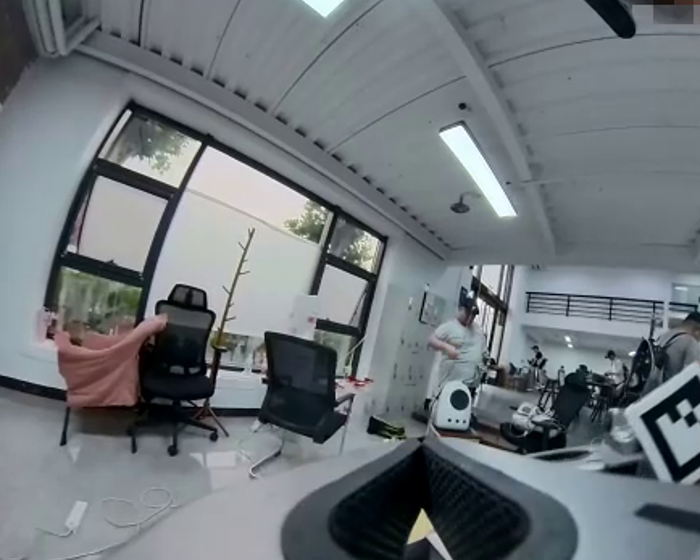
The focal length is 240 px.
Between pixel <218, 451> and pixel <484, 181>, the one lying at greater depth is pixel <484, 181>.
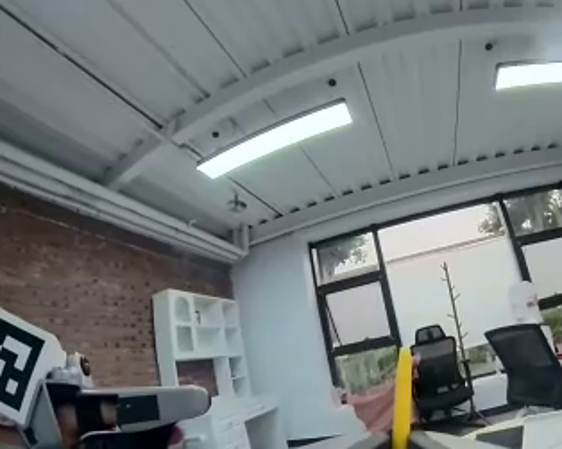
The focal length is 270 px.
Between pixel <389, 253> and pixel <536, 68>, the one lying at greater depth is pixel <389, 253>.
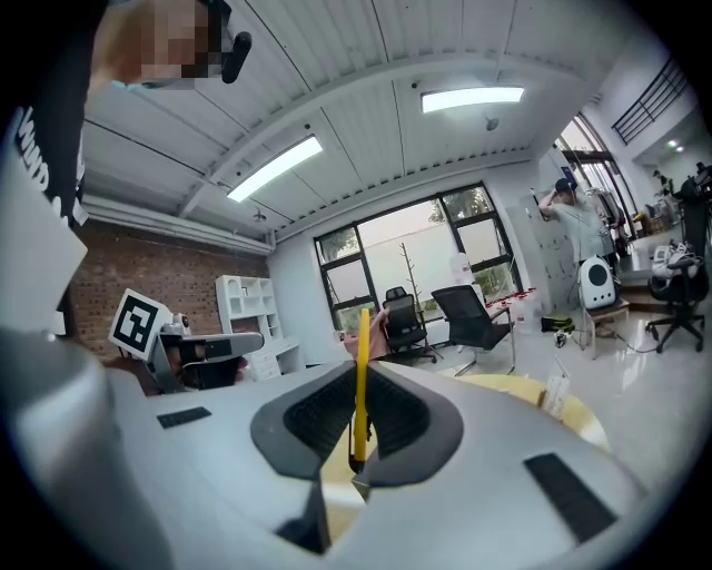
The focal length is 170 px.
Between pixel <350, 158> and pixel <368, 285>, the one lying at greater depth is pixel <368, 285>.
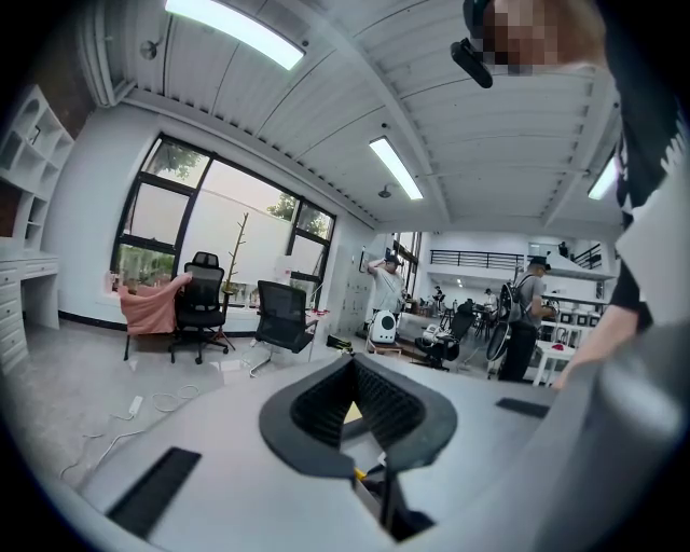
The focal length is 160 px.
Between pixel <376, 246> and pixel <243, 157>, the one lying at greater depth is pixel <376, 246>.
